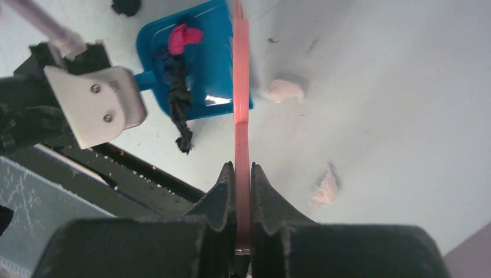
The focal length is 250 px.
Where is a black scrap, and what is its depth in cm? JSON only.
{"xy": [179, 99], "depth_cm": 29.2}
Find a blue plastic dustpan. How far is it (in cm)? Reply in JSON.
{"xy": [208, 54], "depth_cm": 30.8}
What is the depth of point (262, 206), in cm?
8.6
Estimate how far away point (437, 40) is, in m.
0.26
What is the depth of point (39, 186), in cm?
47.5
